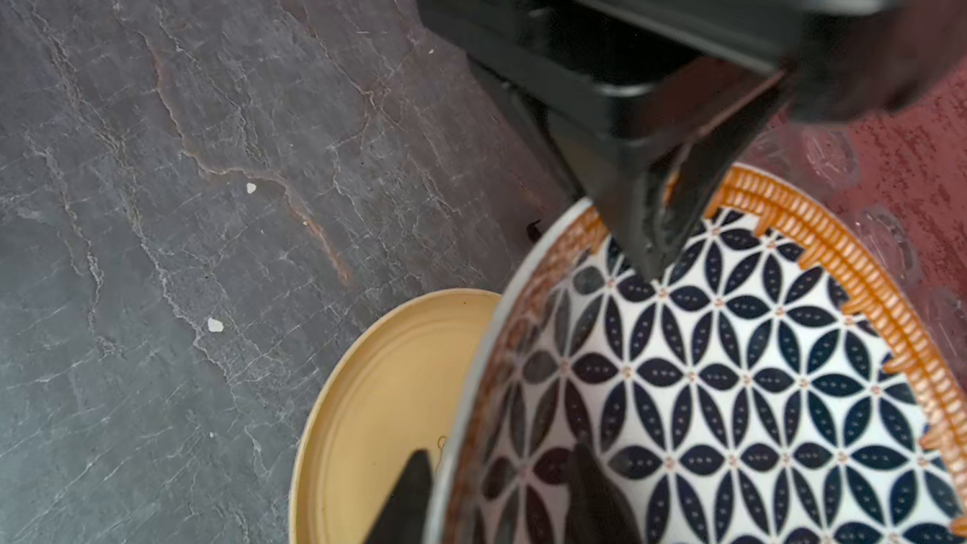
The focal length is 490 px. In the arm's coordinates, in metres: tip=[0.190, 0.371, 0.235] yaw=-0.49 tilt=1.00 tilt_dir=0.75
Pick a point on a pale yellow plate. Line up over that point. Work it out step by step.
Pale yellow plate: pixel (384, 408)
Going straight down, the gripper lands at: (313, 464)
Error right in the picture ≈ 0.039 m
Error up in the picture ≈ 0.027 m
Picture right, in the arm's axes = (cos(yaw), sin(yaw)) = (cos(-0.49), sin(-0.49)) = (0.882, -0.471)
Picture up, in the arm's axes = (-sin(yaw), cos(yaw)) = (0.471, 0.882)
Move = error right × picture right + error up × picture up = 0.039 × (0.882, -0.471) + 0.027 × (0.471, 0.882) = (0.047, 0.005) m
Target = tip + move = (0.190, 0.371) + (0.047, 0.005) = (0.237, 0.376) m
Length of the move = √(0.047² + 0.005²) = 0.047 m
Lined up before the move (within 0.02 m)? 0.047 ≥ 0.02, so no
